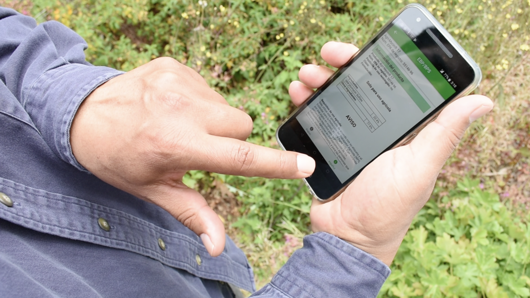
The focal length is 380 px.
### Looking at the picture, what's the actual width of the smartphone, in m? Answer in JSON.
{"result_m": 0.063}

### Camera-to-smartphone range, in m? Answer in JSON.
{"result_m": 0.239}

